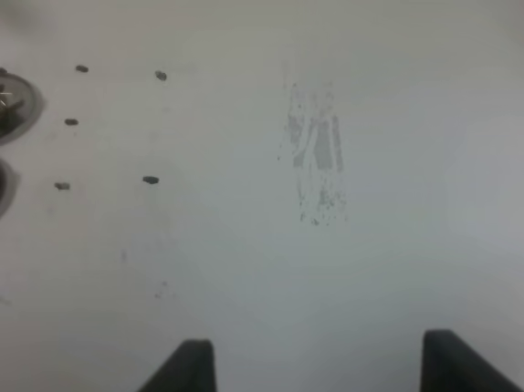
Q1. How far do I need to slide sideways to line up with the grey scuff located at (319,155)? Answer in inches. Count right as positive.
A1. 0.9

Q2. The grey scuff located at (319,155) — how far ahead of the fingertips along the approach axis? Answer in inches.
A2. 14.4

